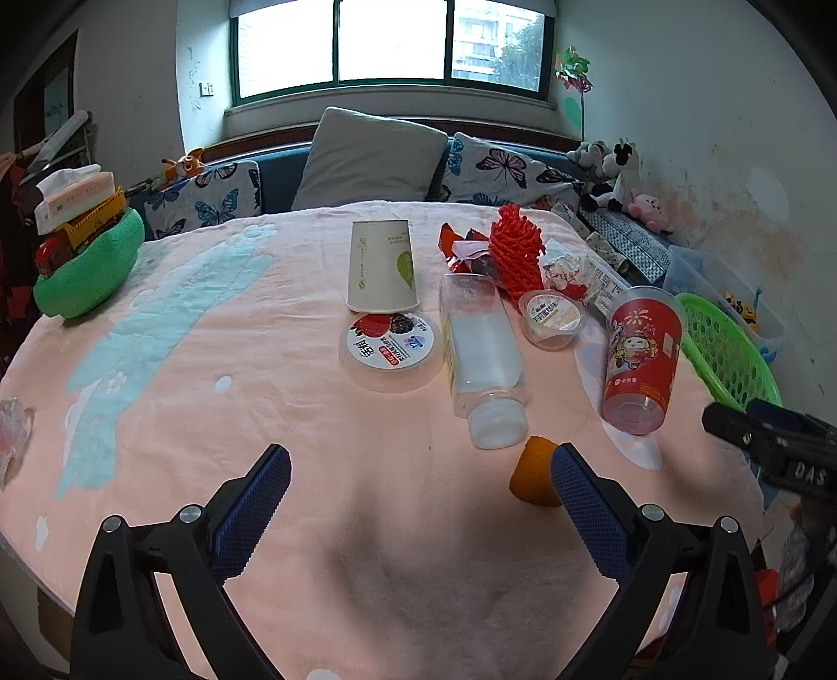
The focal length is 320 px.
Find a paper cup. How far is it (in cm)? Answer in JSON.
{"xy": [382, 277], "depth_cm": 27.9}
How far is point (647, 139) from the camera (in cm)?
88.0
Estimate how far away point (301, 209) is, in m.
1.083
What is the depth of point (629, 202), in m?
1.002
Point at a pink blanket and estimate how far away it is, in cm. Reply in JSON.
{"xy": [399, 558], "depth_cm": 16.4}
